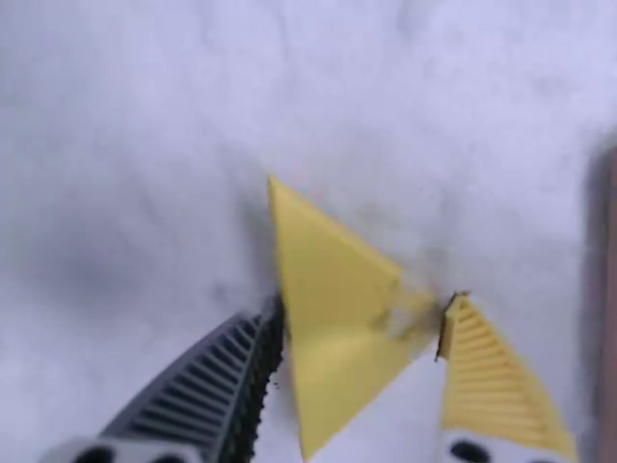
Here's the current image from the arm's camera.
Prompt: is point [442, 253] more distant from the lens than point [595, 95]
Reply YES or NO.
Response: YES

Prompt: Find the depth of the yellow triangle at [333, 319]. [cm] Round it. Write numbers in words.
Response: twelve centimetres

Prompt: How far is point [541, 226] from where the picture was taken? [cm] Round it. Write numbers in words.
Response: twelve centimetres

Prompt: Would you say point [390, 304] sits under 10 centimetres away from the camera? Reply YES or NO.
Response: NO

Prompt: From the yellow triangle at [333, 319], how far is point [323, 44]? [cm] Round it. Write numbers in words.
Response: seven centimetres

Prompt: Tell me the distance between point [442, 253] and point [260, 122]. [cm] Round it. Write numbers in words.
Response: six centimetres

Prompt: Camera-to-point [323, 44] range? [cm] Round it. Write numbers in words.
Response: ten centimetres

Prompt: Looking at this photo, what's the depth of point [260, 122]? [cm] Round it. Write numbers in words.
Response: eleven centimetres

